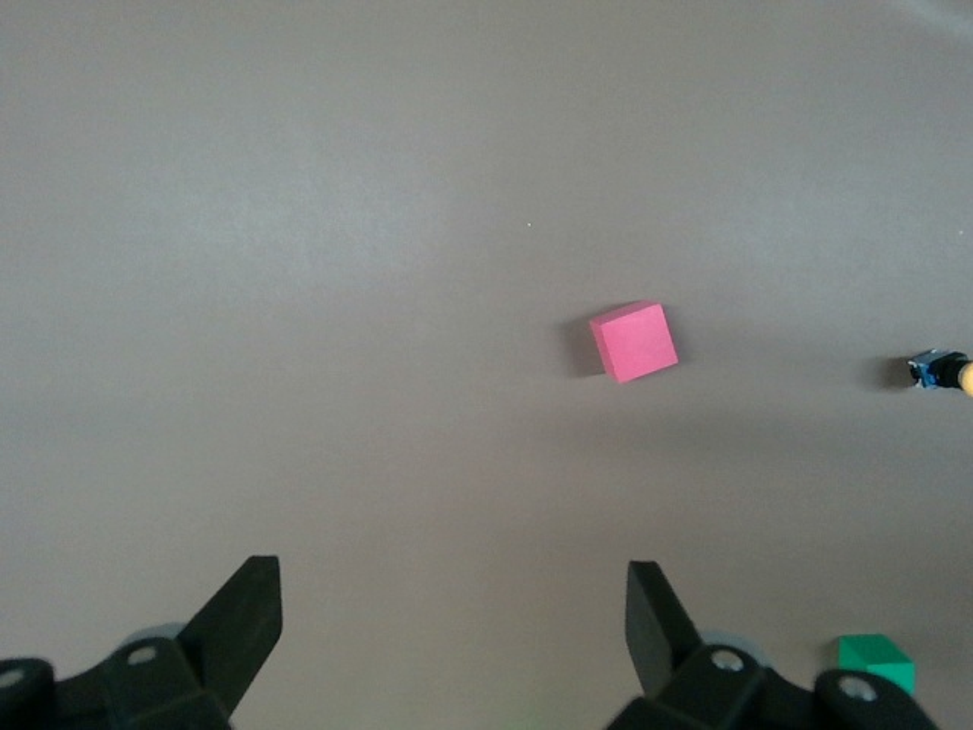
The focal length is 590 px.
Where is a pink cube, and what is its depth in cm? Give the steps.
Position in the image: (636, 349)
Endpoints: (600, 352), (668, 329)
Size in the image = √((668 - 600)² + (352 - 329)²) = 72 px
True size ≈ 6.5 cm
Distance from the camera = focal length × true size / size in the image = 590 × 6.5 / 72 = 53.3 cm
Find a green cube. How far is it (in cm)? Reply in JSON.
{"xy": [867, 653], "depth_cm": 63.2}
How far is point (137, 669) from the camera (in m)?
0.10
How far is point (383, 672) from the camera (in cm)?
66.8
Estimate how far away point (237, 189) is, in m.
0.58
